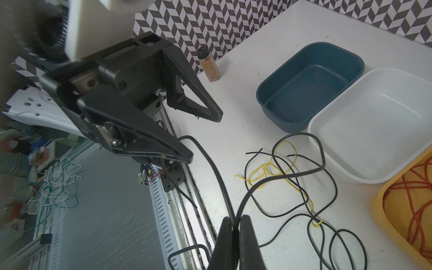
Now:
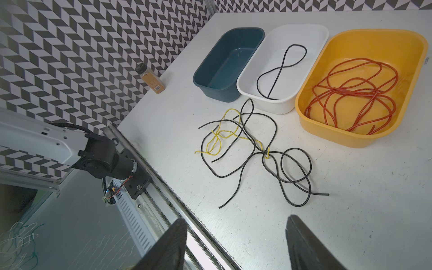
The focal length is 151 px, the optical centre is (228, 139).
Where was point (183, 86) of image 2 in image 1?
[239, 85]
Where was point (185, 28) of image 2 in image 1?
[259, 9]
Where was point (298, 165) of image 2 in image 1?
[348, 255]
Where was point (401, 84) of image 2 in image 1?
out of view
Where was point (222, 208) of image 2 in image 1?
hidden
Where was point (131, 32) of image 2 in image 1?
[202, 3]
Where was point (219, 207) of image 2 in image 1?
hidden
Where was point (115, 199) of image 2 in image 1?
[148, 181]
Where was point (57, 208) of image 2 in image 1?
[97, 157]
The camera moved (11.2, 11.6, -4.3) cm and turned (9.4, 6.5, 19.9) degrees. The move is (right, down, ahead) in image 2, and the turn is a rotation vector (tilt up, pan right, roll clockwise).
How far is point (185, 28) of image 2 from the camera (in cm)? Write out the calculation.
Match in image 1: (259, 9)
Lens distortion: small, but non-square pixels can throw off triangulation
Depth by eye: about 74.3 cm
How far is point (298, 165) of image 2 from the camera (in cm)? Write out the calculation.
Match in image 1: (348, 255)
Lens distortion: small, but non-square pixels can throw off triangulation
Depth by eye: about 32.6 cm
